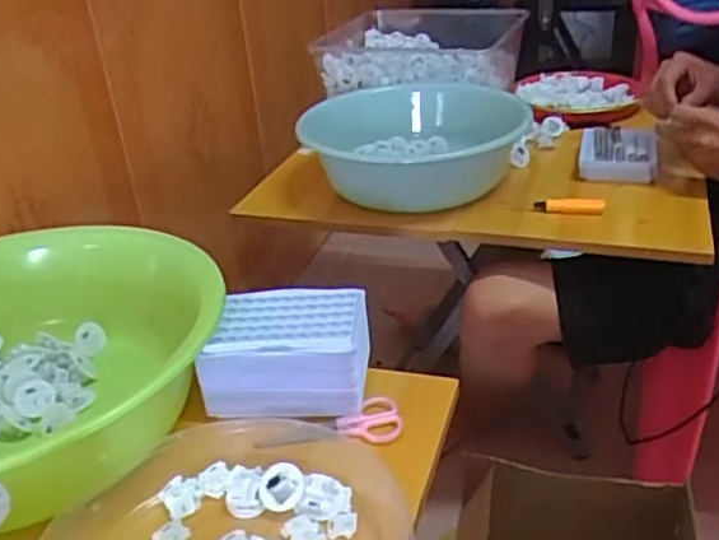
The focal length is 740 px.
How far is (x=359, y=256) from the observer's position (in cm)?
174.3

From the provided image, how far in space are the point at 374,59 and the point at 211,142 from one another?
36.9 centimetres

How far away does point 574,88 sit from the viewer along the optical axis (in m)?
1.222

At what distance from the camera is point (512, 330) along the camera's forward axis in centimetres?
90.8

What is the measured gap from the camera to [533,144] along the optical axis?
1.077m

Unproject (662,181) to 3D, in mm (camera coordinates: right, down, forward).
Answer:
(371, -108, 903)

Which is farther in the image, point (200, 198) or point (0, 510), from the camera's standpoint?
point (200, 198)

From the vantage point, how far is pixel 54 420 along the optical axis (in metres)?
0.610

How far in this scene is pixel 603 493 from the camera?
0.857m

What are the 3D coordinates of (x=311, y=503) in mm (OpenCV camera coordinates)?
(-34, 163, 521)

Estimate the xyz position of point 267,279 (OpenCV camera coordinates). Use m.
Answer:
(-0.211, 0.022, 1.724)

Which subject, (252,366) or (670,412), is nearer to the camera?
(252,366)

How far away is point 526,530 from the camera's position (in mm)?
916

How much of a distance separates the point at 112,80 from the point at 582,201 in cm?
67.9

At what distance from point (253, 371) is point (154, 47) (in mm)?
682

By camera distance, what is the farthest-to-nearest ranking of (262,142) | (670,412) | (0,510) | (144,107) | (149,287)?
1. (262,142)
2. (144,107)
3. (670,412)
4. (149,287)
5. (0,510)

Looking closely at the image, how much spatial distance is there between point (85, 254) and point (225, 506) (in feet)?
0.950

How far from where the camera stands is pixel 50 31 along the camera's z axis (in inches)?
35.22

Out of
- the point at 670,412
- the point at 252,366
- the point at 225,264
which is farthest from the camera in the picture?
the point at 225,264

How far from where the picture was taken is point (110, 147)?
3.605ft

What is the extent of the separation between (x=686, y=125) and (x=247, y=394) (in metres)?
0.625

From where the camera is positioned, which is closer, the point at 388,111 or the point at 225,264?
the point at 388,111

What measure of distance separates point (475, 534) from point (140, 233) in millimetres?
529
